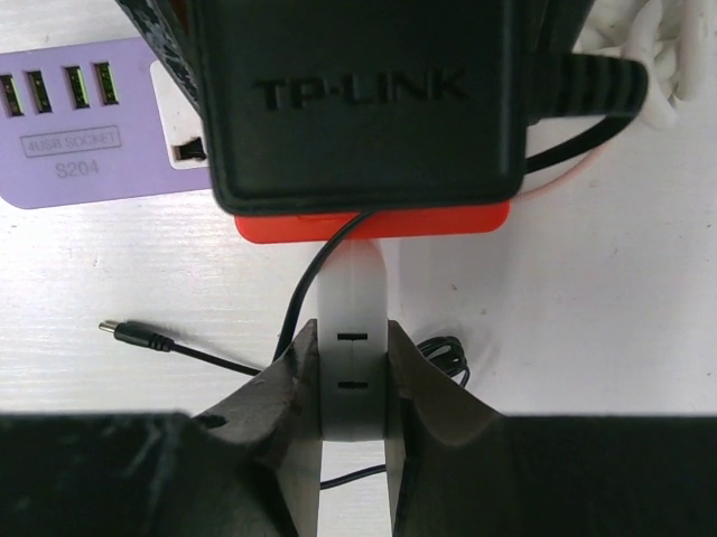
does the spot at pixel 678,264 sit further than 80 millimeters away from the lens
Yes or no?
yes
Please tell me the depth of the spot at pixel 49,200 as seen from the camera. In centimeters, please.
16.4 centimeters, roughly.
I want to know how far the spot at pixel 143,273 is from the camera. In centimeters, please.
The spot at pixel 143,273 sits about 20.7 centimeters away.
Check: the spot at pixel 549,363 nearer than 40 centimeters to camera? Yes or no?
yes
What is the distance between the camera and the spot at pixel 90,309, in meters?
I'd estimate 0.213 meters.
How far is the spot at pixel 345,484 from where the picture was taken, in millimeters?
230 millimeters or so.
